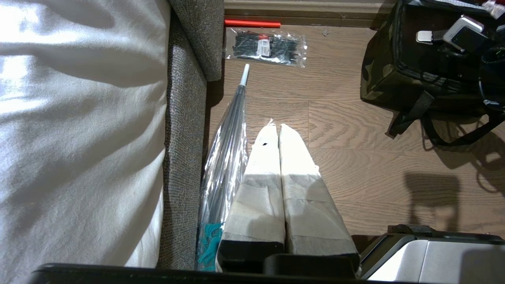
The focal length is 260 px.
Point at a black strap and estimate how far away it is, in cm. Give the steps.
Location: (405, 117)
Edge pixels: (390, 134), (431, 95)
Span in the image = √((431 − 390)² + (134 − 95)²) = 57 px
Real span ≈ 12.1 cm
Depth = focal length × real span / span in the image = 260 × 12.1 / 57 = 55.2 cm
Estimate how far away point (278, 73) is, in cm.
60.9
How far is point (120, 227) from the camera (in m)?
0.194
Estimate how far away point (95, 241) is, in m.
0.173
